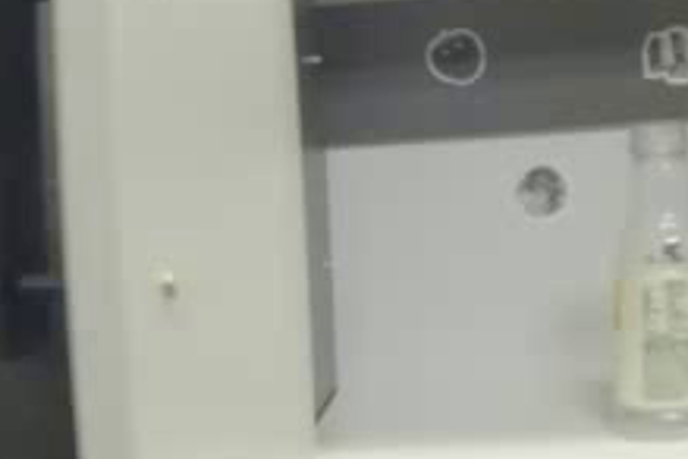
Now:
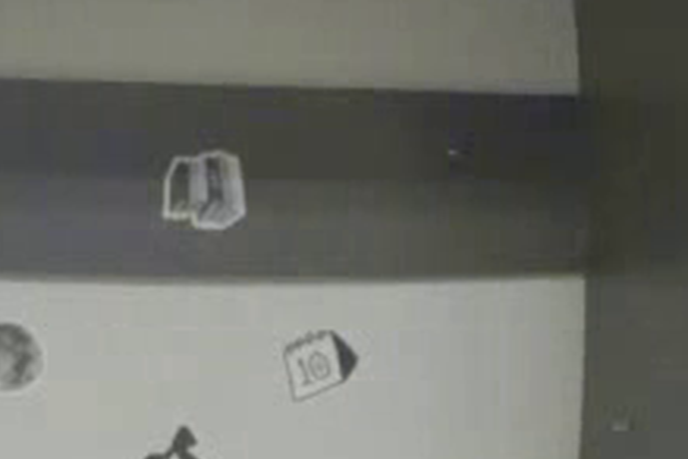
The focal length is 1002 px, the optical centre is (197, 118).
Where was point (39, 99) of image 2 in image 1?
[553, 3]
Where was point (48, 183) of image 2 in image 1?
[568, 63]
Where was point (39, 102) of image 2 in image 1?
[553, 5]
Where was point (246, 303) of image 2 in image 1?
out of view
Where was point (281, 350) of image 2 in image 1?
out of view
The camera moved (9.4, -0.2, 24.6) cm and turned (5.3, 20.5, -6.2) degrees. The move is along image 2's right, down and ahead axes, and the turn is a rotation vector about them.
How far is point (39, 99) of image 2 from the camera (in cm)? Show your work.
Match in image 1: (553, 3)
Lens distortion: too large to triangulate
Depth by eye ≈ 56.4 cm
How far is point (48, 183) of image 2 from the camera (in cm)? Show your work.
Match in image 1: (568, 63)
Lens distortion: too large to triangulate
Depth by eye ≈ 55.6 cm
